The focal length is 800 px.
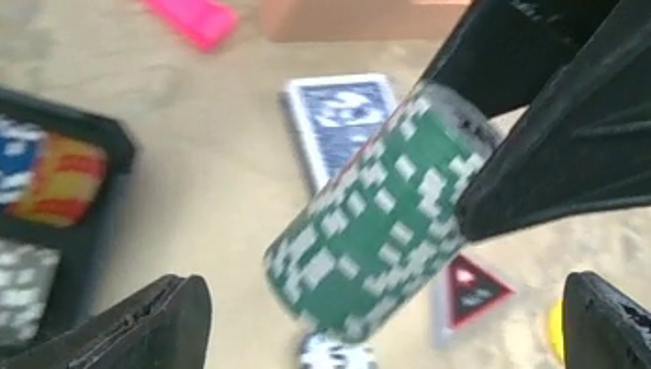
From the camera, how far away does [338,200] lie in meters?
0.213

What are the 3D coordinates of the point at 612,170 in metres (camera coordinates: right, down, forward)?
(0.072, -0.003, 0.193)

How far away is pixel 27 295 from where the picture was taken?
1.030 ft

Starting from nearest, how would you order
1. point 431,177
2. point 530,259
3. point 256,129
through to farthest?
point 431,177, point 256,129, point 530,259

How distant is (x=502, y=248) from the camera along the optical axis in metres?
0.494

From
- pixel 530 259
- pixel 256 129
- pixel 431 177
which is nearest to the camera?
pixel 431 177

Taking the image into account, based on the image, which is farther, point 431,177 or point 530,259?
point 530,259

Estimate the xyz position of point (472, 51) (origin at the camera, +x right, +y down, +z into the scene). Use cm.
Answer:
(4.2, -3.8, 22.3)

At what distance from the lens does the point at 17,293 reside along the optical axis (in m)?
0.313

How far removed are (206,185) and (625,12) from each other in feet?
0.978

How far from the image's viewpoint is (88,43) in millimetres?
445

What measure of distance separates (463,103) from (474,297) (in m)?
0.267

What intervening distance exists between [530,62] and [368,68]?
28.9 cm

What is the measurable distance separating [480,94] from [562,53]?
2.7 cm

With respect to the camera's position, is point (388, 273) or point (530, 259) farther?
point (530, 259)

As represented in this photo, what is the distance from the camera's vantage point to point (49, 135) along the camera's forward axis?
0.350 meters

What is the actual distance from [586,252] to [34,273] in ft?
1.136

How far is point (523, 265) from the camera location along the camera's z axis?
49.5 cm

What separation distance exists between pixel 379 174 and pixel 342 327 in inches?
1.71

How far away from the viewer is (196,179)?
17.18 inches

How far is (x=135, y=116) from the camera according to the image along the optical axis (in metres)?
0.437

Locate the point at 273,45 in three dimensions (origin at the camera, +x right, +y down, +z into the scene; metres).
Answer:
(-0.030, -0.084, 0.491)
